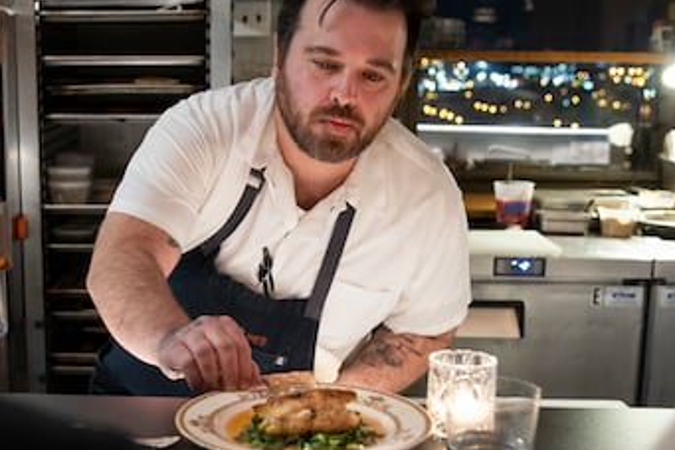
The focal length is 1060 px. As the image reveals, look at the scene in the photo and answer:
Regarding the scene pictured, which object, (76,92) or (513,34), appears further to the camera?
(513,34)

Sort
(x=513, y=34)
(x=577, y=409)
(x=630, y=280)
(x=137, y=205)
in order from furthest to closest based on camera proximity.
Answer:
(x=513, y=34), (x=630, y=280), (x=137, y=205), (x=577, y=409)

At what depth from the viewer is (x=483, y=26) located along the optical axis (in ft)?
15.7

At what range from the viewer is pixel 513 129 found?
4.89 m

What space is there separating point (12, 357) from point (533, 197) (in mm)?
2204

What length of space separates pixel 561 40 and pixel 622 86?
1.11 ft

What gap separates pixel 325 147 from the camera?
2.51 meters

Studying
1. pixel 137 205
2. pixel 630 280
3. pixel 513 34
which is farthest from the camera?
pixel 513 34

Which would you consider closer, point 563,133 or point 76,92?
point 76,92

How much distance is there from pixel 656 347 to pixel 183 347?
2490mm

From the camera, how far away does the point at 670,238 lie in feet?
13.7

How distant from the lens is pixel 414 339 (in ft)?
8.09

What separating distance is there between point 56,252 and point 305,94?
1.93 meters

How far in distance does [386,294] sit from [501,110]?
2.52m

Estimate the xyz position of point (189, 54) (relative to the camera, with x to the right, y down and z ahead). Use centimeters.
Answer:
(-57, -65, 402)

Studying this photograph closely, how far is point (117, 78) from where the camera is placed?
13.1 feet

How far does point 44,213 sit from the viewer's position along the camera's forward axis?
154 inches

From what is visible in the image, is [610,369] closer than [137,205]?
No

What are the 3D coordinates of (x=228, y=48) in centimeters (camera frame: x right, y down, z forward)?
(-40, -64, 383)

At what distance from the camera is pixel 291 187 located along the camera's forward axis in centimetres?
257

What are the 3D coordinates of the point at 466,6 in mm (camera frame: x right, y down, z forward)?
(550, -951, 4789)

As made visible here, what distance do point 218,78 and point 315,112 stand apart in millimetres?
1441

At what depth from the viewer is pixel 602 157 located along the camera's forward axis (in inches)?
193
